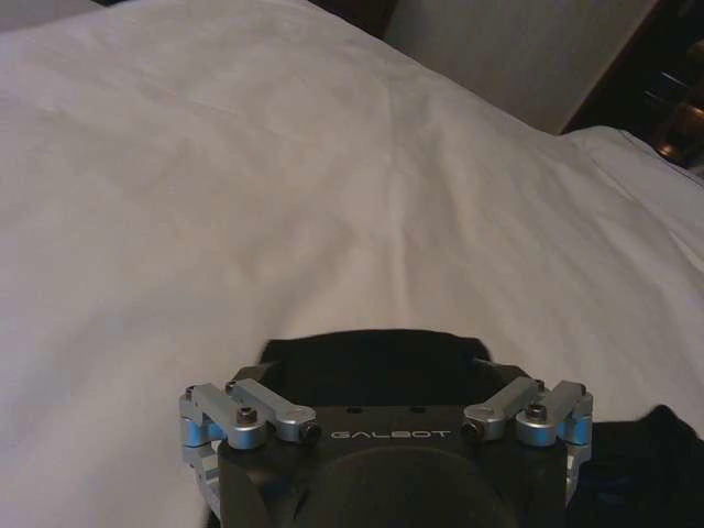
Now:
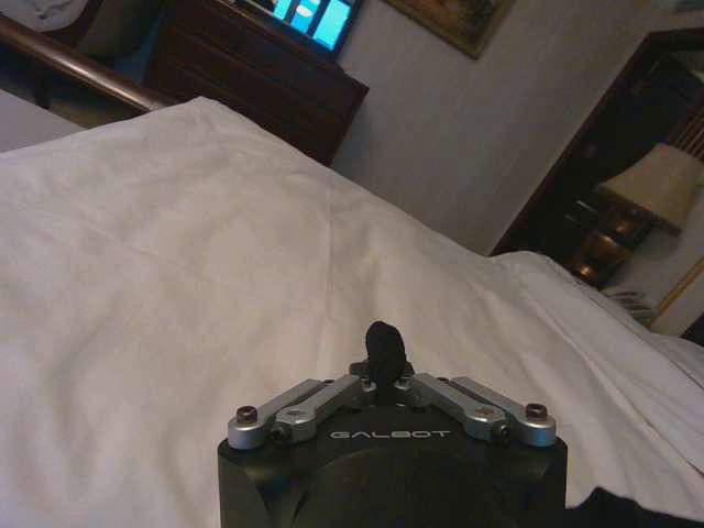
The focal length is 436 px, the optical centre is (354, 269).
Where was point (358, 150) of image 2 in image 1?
[407, 32]
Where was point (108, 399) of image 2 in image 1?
[192, 224]
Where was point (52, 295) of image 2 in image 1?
[124, 136]
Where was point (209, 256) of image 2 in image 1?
[269, 113]
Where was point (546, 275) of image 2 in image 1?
[623, 150]
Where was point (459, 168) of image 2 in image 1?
[522, 45]
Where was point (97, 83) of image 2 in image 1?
out of view
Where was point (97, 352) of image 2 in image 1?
[175, 185]
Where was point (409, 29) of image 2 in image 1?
out of view
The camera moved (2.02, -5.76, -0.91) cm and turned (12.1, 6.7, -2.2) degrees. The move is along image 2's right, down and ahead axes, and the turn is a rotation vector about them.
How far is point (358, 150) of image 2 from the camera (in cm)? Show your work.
In image 1: (407, 32)
Lens distortion: small
With the camera's turn undone = (407, 32) rotated by (-12.1, -6.7, 2.2) degrees = (360, 143)
Parallax in y = 143 - 150 = -7 px, too small to triangulate
Depth by eye: about 314.3 cm
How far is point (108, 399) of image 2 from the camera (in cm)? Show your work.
In image 1: (192, 224)
Lens distortion: small
With the camera's turn undone = (192, 224) rotated by (-12.1, -6.7, 2.2) degrees = (131, 309)
Parallax in y = 309 - 399 = -90 px
Pixels from centre = 309 - 269 = 40 px
Depth = (focal length * move down - pixels from centre * move ahead) / parallax = (436 * (-5.76) - 40 * (-0.91)) / (-90) = (-2511.36 - (-36.4)) / (-90) = -2474.96 / (-90) = 27.5 cm
